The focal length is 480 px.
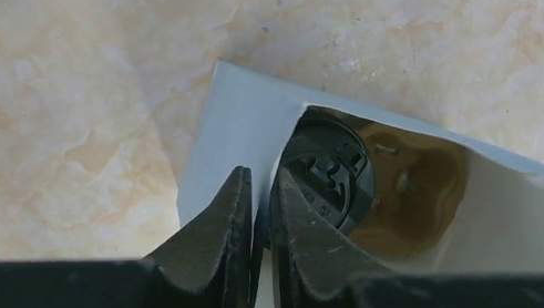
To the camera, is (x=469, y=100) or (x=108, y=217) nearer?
(x=108, y=217)

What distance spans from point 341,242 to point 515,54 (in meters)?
0.406

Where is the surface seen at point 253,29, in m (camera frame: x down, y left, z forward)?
(-0.099, 0.015, 0.374)

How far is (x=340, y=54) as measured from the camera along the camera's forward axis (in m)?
0.393

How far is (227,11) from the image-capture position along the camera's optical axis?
36.7cm

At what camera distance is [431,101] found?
1.375 feet

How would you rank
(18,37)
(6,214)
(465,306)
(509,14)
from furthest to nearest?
(509,14), (6,214), (18,37), (465,306)

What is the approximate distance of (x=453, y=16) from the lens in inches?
15.93

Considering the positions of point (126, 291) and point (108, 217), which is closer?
point (126, 291)

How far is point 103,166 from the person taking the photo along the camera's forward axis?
376 millimetres

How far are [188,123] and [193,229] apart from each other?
294mm

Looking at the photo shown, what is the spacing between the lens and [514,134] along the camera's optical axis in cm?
44.3

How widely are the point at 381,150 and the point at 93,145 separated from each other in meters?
0.232

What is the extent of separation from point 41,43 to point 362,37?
252mm

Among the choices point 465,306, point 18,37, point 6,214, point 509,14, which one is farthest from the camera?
point 509,14

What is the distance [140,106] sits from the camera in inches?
14.62

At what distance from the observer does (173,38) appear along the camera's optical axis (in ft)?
1.194

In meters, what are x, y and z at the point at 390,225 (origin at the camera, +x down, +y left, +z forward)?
(0.059, -0.098, 0.405)

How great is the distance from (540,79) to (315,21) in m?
0.219

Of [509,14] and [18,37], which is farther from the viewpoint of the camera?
[509,14]

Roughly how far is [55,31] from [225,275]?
0.333 metres

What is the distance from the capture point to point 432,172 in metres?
0.392

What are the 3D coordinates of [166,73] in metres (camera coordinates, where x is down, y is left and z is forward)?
(-0.063, 0.083, 0.369)
